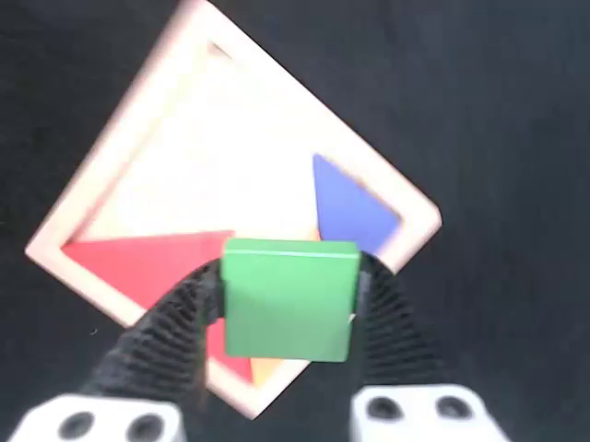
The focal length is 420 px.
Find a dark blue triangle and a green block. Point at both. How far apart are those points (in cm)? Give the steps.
Dark blue triangle: pixel (351, 215), depth ≈ 17.3 cm
Green block: pixel (289, 289), depth ≈ 12.3 cm
Offset in the image plane ≈ 3.3 cm
Depth offset = 17.3 - 12.3 = 5.0 cm
Total distance = √(offset in the image plane² + depth offset²) = √(3.3² + 5.0²) = 6.0 cm
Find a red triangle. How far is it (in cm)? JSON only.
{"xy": [142, 266], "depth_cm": 17.3}
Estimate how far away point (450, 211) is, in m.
0.185
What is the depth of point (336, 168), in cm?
16.9
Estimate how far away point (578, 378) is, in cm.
21.3
